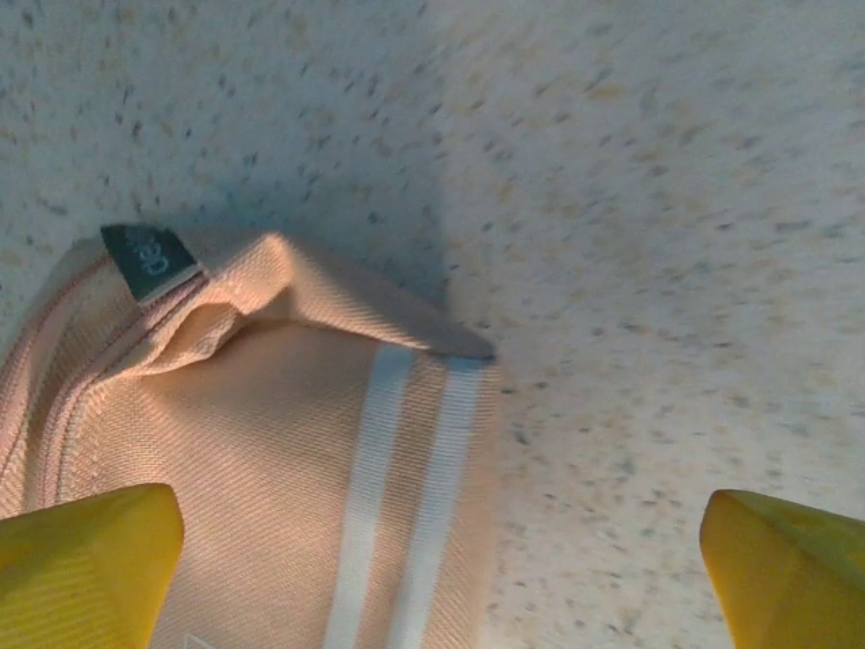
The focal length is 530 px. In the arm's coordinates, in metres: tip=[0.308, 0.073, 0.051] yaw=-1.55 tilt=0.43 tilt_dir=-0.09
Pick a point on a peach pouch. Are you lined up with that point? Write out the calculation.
Peach pouch: at (272, 448)
Spot straight below the gripper: (437, 498)
Offset right in the image ~ -0.033 m
Offset up in the image ~ 0.009 m
Image right, in the arm's axes = (cos(yaw), sin(yaw)) = (cos(-1.55), sin(-1.55)) = (0.021, -1.000)
Image up, in the arm's axes = (-sin(yaw), cos(yaw)) = (1.000, 0.021)
Move = offset right * image right + offset up * image up = -0.033 * (0.021, -1.000) + 0.009 * (1.000, 0.021) = (0.008, 0.033) m
Goal = tip + move = (0.308, 0.073) + (0.008, 0.033) = (0.316, 0.106) m
Distance to move = sqrt(0.008**2 + 0.033**2) = 0.034 m
Lined up (within 0.02 m)? 0.034 >= 0.02, so no
